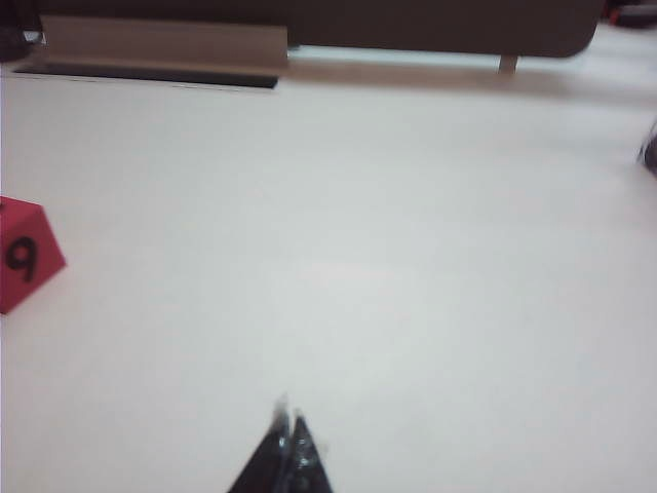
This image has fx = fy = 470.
estimated depth of point (x=300, y=270):
32.7 cm
point (x=470, y=220) observed depth:
38.1 cm
distant one of point (x=459, y=35), point (x=593, y=471):
Point (x=459, y=35)
point (x=348, y=455) distance from viewpoint:
21.9 cm
range point (x=233, y=272) to point (x=593, y=471):
23.4 cm
